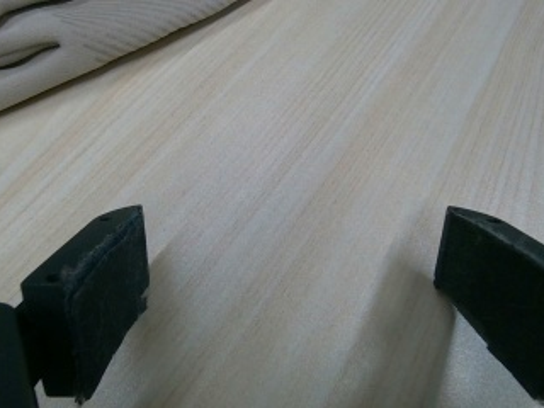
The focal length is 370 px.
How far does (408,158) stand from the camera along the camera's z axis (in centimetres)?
12.6

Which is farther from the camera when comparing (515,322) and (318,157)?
(318,157)

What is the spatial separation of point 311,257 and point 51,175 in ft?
0.29

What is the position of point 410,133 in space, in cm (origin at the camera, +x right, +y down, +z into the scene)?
(4.8, -2.5, 13.1)

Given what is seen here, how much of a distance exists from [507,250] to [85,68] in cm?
14.2

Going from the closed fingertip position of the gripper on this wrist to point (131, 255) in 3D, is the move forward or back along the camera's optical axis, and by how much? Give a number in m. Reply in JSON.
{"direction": "back", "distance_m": 0.034}

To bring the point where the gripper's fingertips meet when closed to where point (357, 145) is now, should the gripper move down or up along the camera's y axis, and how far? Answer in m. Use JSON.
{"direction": "up", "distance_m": 0.028}

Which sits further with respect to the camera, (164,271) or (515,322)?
(164,271)

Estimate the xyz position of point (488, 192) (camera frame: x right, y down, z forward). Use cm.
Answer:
(7.0, -0.4, 12.1)

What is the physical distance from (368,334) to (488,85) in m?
0.11

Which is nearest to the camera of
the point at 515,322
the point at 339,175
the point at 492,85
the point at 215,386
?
the point at 515,322

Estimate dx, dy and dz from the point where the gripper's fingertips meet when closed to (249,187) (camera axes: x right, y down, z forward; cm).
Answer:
(-1.3, -1.3, 0.5)

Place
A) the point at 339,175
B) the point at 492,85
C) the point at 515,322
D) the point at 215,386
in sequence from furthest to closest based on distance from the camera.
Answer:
the point at 492,85
the point at 339,175
the point at 215,386
the point at 515,322

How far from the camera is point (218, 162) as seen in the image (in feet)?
0.40

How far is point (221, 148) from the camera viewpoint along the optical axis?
0.12 metres

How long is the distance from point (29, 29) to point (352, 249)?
0.13 m

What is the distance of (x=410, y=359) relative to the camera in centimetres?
9.7

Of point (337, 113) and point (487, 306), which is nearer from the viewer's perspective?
point (487, 306)

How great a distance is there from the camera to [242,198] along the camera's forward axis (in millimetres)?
117

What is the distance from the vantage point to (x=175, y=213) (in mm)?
114

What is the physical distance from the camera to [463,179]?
0.12 m

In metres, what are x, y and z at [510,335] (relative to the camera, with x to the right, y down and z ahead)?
(0.046, 0.026, 0.073)

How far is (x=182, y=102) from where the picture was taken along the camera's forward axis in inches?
5.28

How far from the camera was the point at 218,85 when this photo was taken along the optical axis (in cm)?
13.8

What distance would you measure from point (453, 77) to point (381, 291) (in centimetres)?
9.2

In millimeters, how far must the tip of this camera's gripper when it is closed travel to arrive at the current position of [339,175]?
24

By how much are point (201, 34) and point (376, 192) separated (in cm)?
9.7
